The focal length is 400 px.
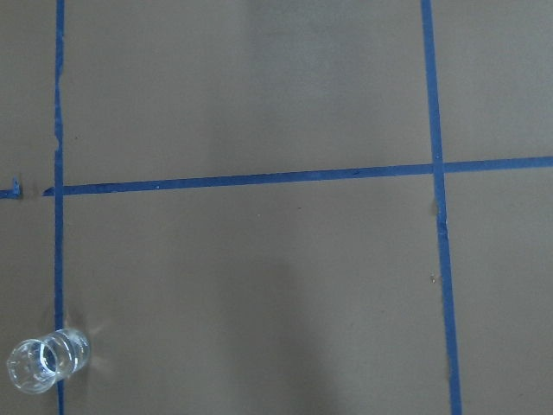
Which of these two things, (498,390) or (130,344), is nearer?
(498,390)

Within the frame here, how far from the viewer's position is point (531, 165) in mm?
390

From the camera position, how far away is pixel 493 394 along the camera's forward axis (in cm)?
38.0

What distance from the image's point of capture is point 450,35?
405 mm

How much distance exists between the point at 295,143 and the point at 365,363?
231 mm

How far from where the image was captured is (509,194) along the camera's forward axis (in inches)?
15.36

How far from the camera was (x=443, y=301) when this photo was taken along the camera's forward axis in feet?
1.279

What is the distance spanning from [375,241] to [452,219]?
0.078m

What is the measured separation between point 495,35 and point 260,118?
0.251m

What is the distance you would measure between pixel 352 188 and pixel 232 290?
162mm

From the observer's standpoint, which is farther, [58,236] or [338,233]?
[58,236]

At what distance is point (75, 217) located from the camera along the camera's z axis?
1.427 ft

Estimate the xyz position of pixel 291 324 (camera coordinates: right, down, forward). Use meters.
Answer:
(0.014, 0.120, 0.404)

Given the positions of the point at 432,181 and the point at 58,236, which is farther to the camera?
the point at 58,236

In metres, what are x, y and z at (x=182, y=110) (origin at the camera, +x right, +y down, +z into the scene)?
(-0.102, -0.103, 0.430)

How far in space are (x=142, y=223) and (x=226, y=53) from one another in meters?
0.204

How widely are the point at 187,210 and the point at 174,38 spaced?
0.189 metres

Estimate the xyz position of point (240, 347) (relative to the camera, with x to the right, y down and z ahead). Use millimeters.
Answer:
(-38, 144, 407)

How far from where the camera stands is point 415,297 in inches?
15.46

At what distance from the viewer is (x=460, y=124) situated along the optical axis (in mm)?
398

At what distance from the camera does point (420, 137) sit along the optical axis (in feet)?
1.319
